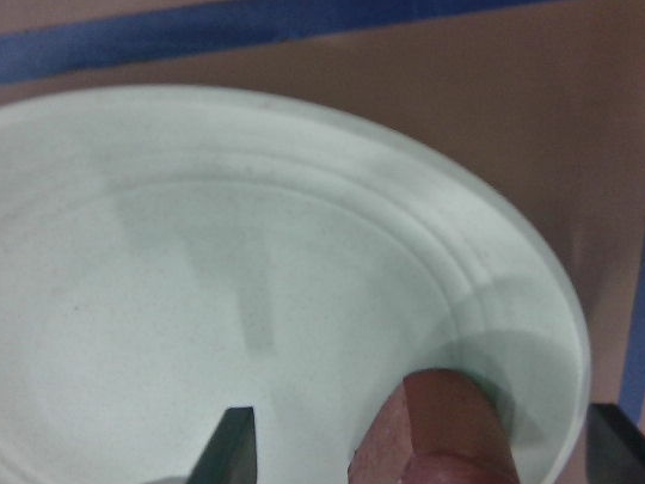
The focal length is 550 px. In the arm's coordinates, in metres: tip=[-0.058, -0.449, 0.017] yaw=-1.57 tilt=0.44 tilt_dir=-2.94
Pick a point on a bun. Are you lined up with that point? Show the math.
Bun: pixel (437, 440)
Going straight down, the gripper lands at: (417, 419)
Offset right in the picture ≈ 0.002 m
Offset up in the picture ≈ 0.010 m, ignoring height (the point only appears below the landing spot because of the viewpoint)
Picture right, in the arm's axes = (cos(yaw), sin(yaw)) = (cos(-1.57), sin(-1.57)) = (0.001, -1.000)
Picture up, in the arm's axes = (-sin(yaw), cos(yaw)) = (1.000, 0.001)
Move = offset right * picture right + offset up * picture up = 0.002 * (0.001, -1.000) + 0.010 * (1.000, 0.001) = (0.010, -0.002) m
New position = tip + move = (-0.058, -0.449) + (0.010, -0.002) = (-0.048, -0.451) m
Distance to move = sqrt(0.010^2 + (-0.002)^2) = 0.010 m
Lined up (within 0.02 m)? 0.010 < 0.02, so yes
